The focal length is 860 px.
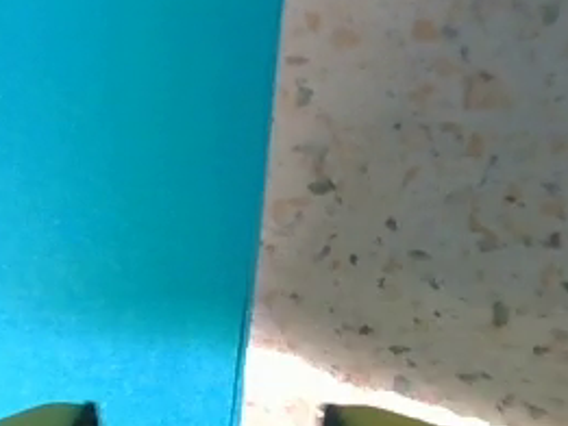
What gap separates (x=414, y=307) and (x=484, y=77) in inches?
1.18

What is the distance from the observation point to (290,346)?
0.382 feet

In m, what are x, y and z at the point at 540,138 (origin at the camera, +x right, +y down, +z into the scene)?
(0.029, -0.009, 0.101)

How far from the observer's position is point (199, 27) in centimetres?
10.6

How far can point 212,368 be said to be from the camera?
0.390 feet

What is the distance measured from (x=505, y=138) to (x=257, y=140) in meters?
0.030

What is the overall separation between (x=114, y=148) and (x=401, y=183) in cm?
3.7

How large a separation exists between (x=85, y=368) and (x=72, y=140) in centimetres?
3.2

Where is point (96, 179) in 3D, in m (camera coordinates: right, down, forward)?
(-0.025, -0.005, 0.113)

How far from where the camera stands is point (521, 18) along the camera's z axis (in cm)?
9.8

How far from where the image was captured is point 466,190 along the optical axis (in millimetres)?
104

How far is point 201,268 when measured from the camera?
115 mm

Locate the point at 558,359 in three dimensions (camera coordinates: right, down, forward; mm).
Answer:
(32, 17, 107)

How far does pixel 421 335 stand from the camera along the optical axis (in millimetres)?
111

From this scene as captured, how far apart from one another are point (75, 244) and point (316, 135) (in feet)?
0.119

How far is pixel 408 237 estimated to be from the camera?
108 mm

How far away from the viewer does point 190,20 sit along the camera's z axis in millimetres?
106
